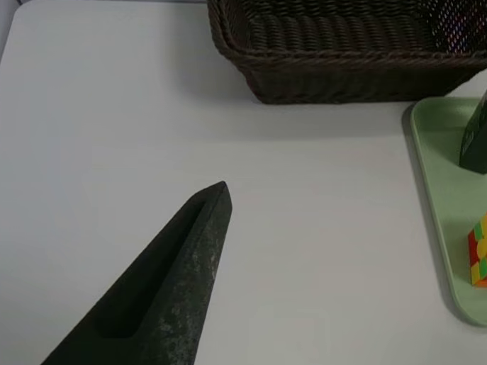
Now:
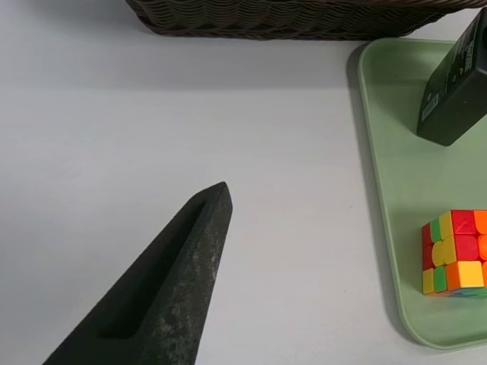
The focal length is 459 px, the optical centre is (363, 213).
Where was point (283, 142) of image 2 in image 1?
[356, 174]
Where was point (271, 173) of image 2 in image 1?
[348, 196]
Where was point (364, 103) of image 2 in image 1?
[416, 145]
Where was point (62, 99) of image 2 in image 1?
[201, 149]
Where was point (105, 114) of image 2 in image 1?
[230, 158]
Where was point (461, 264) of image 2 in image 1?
out of view
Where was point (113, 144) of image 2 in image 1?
[236, 178]
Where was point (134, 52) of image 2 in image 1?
[249, 117]
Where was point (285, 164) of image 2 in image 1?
[358, 190]
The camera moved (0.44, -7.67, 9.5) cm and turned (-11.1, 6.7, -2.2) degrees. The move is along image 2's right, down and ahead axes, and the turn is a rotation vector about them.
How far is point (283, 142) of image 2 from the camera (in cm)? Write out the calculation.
In image 1: (356, 174)
Lens distortion: small
Without the rotation = (356, 174) rotated by (11.1, -6.7, 2.2) degrees = (304, 80)
Shift in y = 80 - 142 = -62 px
Pixels from centre = 80 - 213 = -133 px
Depth = (focal length * move down - pixels from centre * move ahead) / shift = (459 * (-7.67) - (-133) * 9.5) / (-62) = (-3520.53 - (-1263.5)) / (-62) = -2257.03 / (-62) = 36.4 cm
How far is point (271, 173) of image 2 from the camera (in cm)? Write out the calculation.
In image 1: (348, 196)
Lens distortion: small
Without the rotation = (348, 196) rotated by (11.1, -6.7, 2.2) degrees = (295, 103)
Shift in y = 103 - 173 = -70 px
Pixels from centre = 103 - 213 = -110 px
Depth = (focal length * move down - pixels from centre * move ahead) / shift = (459 * (-7.67) - (-110) * 9.5) / (-70) = (-3520.53 - (-1045)) / (-70) = -2475.53 / (-70) = 35.4 cm
